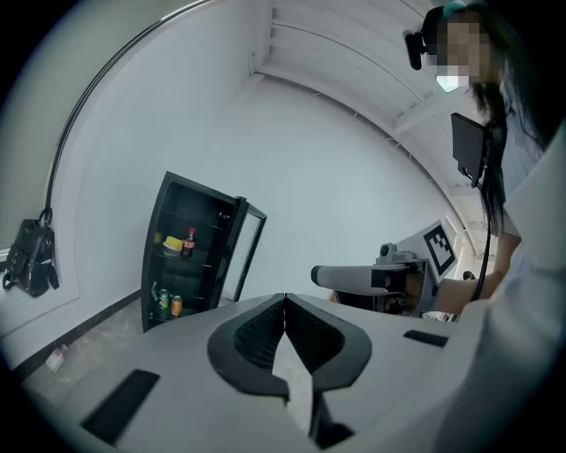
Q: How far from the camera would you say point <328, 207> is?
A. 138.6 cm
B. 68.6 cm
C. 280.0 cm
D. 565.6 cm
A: A. 138.6 cm
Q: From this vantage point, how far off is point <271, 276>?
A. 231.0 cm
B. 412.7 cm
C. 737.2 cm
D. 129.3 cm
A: D. 129.3 cm
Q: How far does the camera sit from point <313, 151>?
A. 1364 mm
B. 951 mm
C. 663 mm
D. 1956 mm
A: A. 1364 mm
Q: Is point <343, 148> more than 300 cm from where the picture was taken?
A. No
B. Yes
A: A. No
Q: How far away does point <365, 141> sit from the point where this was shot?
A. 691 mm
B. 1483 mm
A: B. 1483 mm
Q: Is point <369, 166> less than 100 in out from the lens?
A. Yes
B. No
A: A. Yes
